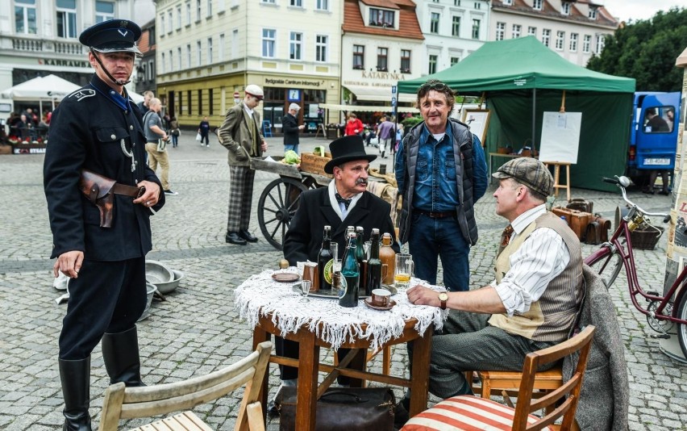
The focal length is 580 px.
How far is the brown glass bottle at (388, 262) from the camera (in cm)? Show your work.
Opposite edges: (387, 233), (387, 285)
Real size ≈ 27.0 cm
Size in pixels = 285 − 233 = 52 px
Depth = focal length × real size ÷ size in pixels = 580 × 27.0 ÷ 52 = 301.2 cm
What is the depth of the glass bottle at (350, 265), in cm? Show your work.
Opposite edges: (352, 232), (348, 307)
Real size ≈ 34.1 cm
Size in pixels = √((352 − 348)² + (307 − 232)²) = 75 px
Depth = focal length × real size ÷ size in pixels = 580 × 34.1 ÷ 75 = 263.7 cm
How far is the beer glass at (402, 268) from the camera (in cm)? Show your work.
Opposite edges: (405, 253), (403, 289)
Real size ≈ 18.8 cm
Size in pixels = √((405 − 403)² + (289 − 253)²) = 36 px
Depth = focal length × real size ÷ size in pixels = 580 × 18.8 ÷ 36 = 302.9 cm
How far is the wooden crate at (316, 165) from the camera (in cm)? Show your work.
Opposite edges: (300, 159), (330, 159)
Real size ≈ 34.7 cm
Size in pixels = 330 − 300 = 30 px
Depth = focal length × real size ÷ size in pixels = 580 × 34.7 ÷ 30 = 670.9 cm
